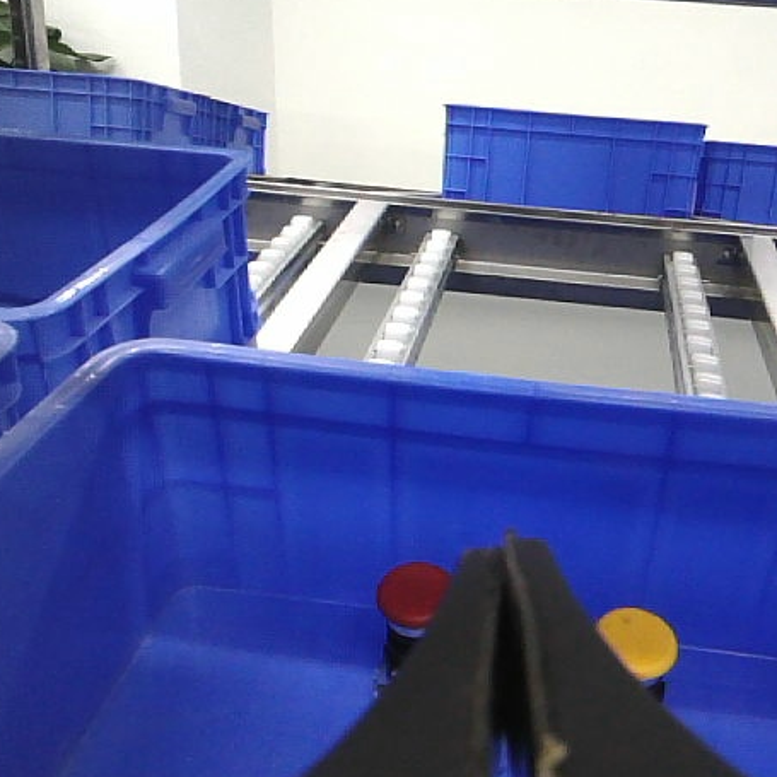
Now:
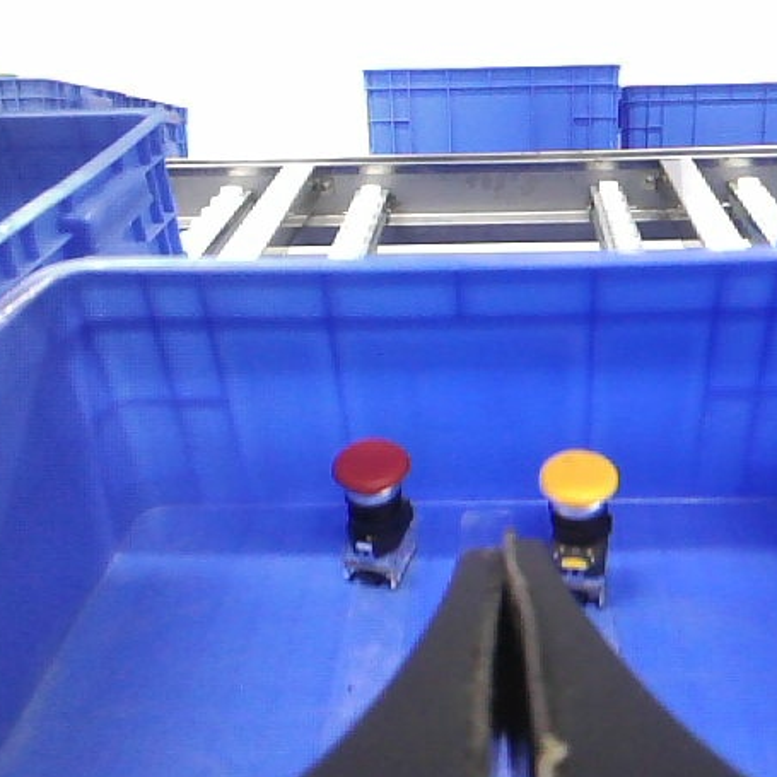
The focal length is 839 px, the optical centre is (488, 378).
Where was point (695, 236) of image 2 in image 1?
[768, 320]
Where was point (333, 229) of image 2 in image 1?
[401, 270]
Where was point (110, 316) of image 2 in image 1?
[171, 399]
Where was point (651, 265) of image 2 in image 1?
[739, 416]
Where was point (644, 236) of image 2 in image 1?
[714, 313]
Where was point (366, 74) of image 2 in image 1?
[448, 108]
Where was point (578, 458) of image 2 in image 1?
[637, 618]
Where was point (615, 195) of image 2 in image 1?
[689, 269]
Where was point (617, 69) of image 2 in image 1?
[703, 128]
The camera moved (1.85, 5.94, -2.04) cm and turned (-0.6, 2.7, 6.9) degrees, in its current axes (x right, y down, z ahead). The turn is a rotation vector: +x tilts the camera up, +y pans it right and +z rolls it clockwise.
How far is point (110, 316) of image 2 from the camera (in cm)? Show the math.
In image 1: (171, 399)
Lens distortion: small
Corrected for the turn = (171, 399) rotated by (0.6, -2.7, -6.9) degrees = (130, 432)
Shift in y = 432 - 316 = 116 px
Pixels from centre = 432 - 378 = 54 px
Depth = (focal length * move down - pixels from centre * move ahead) / shift = (839 * 5.94 - 54 * (-2.04)) / 116 = (4983.66 - (-110.16)) / 116 = 5093.82 / 116 = 43.9 cm
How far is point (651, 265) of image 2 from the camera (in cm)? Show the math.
In image 1: (739, 416)
Lens distortion: small
Corrected for the turn = (739, 416) rotated by (0.6, -2.7, -6.9) degrees = (699, 379)
Shift in y = 379 - 265 = 114 px
Pixels from centre = 379 - 378 = 1 px
Depth = (focal length * move down - pixels from centre * move ahead) / shift = (839 * 5.94 - 1 * (-2.04)) / 114 = (4983.66 - (-2.04)) / 114 = 4985.7 / 114 = 43.7 cm
